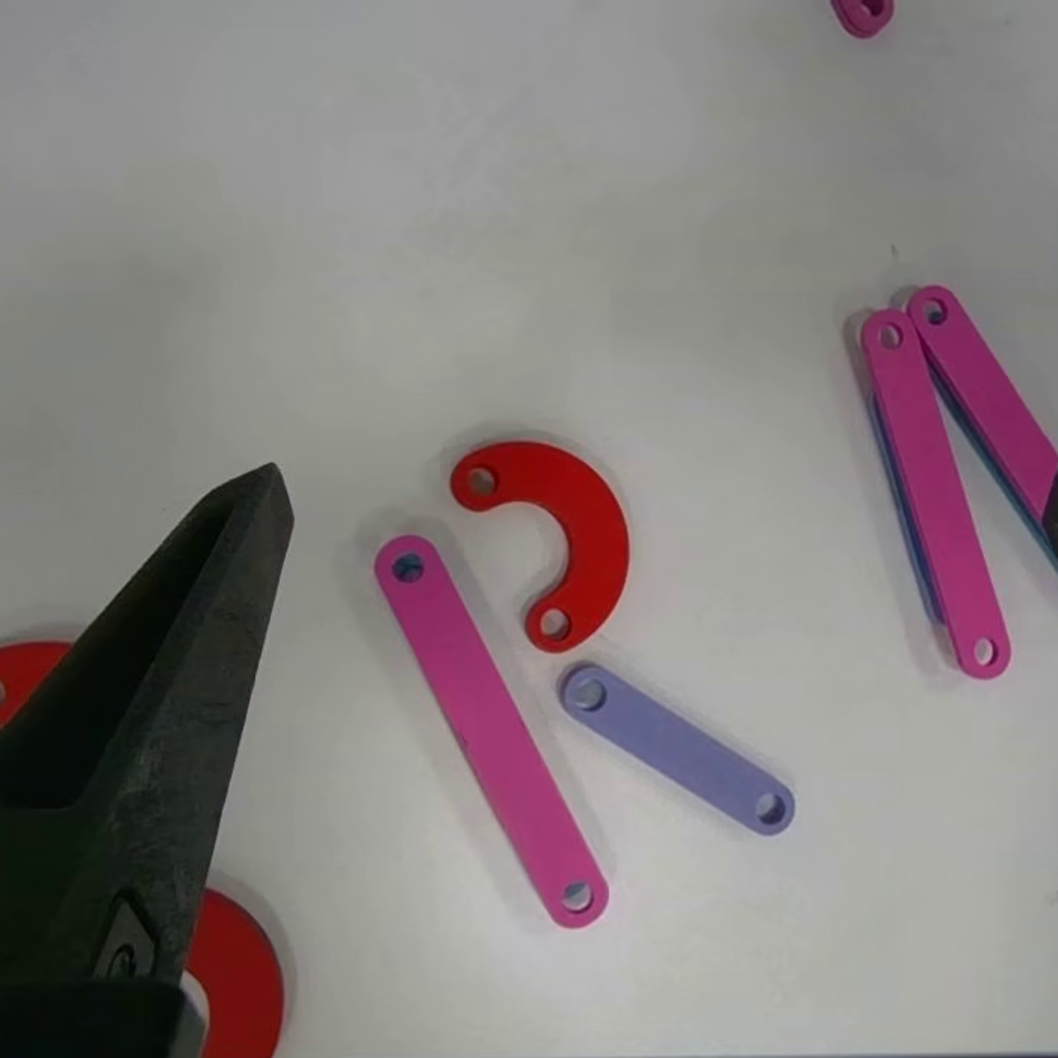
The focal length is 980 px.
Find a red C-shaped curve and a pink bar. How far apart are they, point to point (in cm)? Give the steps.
Red C-shaped curve: at (531, 473), depth ≈ 30.7 cm
Pink bar: at (410, 572), depth ≈ 29.7 cm
Difference across the image ≈ 4.7 cm
Depth difference = 30.7 - 29.7 = 1.0 cm
Distance = √(difference across the image² + depth difference²) = √(4.7² + 1.0²) = 4.8 cm
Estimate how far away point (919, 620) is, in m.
0.338
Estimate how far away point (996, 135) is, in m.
0.358
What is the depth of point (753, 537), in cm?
32.7
